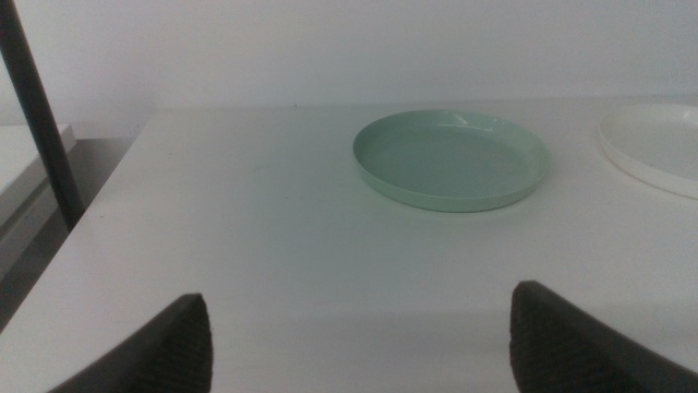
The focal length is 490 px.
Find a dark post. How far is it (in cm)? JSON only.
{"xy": [39, 109], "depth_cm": 38.4}
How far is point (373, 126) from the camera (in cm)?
54.2
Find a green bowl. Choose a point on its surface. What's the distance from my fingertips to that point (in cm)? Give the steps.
Where the fingertips would meet: at (364, 325), depth ≈ 11.9 cm
Green bowl: at (452, 158), depth ≈ 50.4 cm
Forward = object depth - fingertip depth = 50.4 - 11.9 = 38.5 cm
Right of the fingertips ≈ 10.2 cm
Down from the fingertips ≈ -7.0 cm
Distance = sqrt(forward^2 + right^2 + down^2) = sqrt(38.5^2 + 10.2^2 + (-7.0)^2) = 40.4 cm
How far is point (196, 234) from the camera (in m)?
0.402
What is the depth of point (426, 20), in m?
0.584
